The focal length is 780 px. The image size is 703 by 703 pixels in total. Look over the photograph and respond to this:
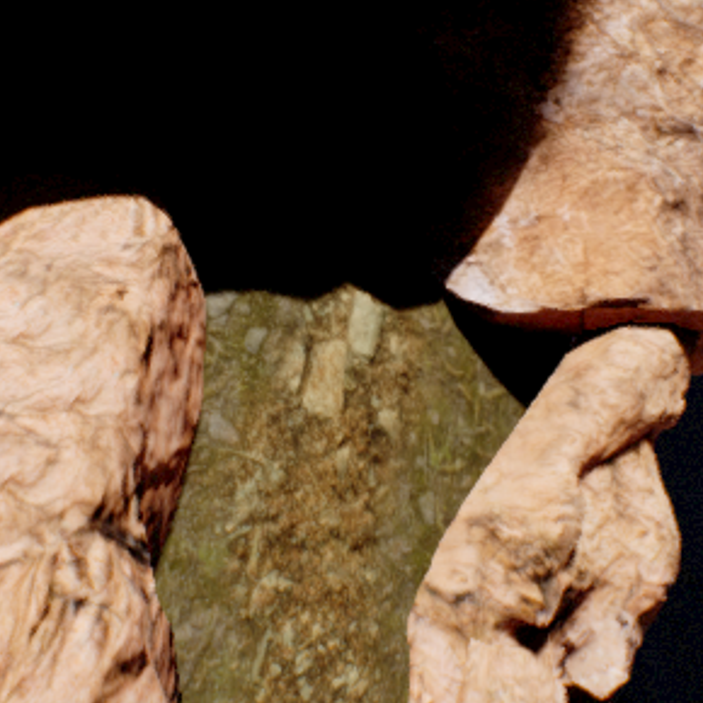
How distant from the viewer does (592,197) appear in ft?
92.3

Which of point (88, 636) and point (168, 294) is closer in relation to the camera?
point (88, 636)

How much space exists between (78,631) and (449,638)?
12.5 meters

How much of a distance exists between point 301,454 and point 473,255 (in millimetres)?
10088

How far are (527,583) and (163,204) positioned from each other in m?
15.0

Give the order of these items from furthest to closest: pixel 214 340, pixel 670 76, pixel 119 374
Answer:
pixel 670 76 → pixel 214 340 → pixel 119 374

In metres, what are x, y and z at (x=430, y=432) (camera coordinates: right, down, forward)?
(2.54, 2.46, 25.69)

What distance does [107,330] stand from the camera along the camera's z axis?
52.7 feet

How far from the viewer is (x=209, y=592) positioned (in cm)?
1924

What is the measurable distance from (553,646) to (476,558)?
13.7 ft

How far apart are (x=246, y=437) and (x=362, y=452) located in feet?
13.7

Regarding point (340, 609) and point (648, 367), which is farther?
point (648, 367)

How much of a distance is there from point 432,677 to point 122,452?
1224cm

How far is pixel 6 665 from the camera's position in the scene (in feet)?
43.4

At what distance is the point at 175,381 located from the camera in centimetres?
1831

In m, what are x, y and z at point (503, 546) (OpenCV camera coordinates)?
(4.50, 5.61, 24.15)

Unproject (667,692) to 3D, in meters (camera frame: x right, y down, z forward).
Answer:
(11.64, 12.24, 30.76)

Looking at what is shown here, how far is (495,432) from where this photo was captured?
2805cm

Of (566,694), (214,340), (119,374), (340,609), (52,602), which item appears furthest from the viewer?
(566,694)

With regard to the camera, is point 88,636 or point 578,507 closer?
point 88,636

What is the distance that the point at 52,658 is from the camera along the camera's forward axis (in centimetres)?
1359

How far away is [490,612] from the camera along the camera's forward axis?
77.8 feet

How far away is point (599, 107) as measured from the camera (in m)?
30.3
